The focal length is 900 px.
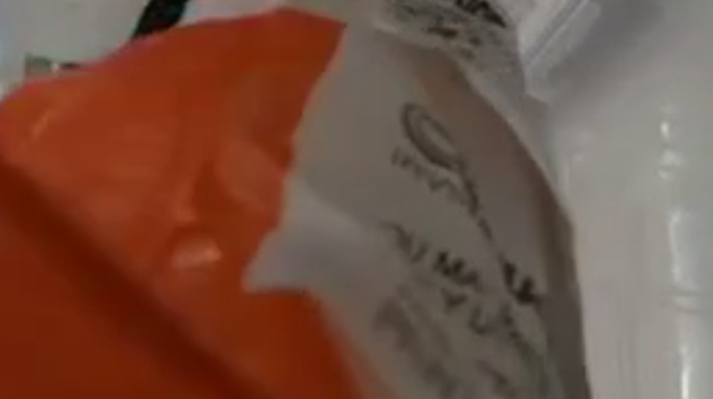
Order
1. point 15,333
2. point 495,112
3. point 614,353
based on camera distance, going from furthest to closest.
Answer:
1. point 614,353
2. point 495,112
3. point 15,333

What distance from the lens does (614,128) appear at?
546mm

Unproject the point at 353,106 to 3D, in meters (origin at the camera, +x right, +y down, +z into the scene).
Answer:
(-0.001, -0.008, 0.079)

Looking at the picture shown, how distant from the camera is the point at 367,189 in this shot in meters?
0.074

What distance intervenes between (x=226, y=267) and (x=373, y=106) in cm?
2.2

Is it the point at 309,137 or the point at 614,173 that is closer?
the point at 309,137

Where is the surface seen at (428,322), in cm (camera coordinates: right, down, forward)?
(0.5, 1.0, 7.1)

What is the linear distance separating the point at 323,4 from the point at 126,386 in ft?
0.143

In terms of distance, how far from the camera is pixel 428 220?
2.99 inches

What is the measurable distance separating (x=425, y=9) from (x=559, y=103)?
0.535m

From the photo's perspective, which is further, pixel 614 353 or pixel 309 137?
pixel 614 353

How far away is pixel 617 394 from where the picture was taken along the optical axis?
499mm

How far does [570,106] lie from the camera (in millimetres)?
600

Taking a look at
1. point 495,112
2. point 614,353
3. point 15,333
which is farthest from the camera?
point 614,353

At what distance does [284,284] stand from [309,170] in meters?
0.011

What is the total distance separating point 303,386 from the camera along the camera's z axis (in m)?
0.063

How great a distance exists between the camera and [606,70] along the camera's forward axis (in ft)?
1.856

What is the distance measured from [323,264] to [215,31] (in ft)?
0.090

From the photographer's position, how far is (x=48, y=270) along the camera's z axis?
0.205ft

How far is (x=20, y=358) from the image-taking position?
0.059 metres

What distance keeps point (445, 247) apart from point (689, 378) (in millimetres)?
406

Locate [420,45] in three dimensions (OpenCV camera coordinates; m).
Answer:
(0.006, -0.015, 0.088)
